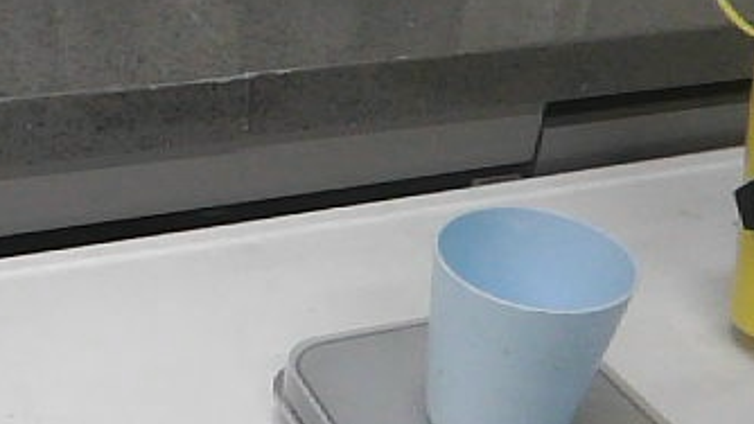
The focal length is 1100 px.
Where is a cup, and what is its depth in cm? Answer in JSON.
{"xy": [533, 285], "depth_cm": 45.7}
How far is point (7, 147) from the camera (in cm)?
57.7
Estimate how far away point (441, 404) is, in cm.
44.7
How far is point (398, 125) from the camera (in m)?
0.667
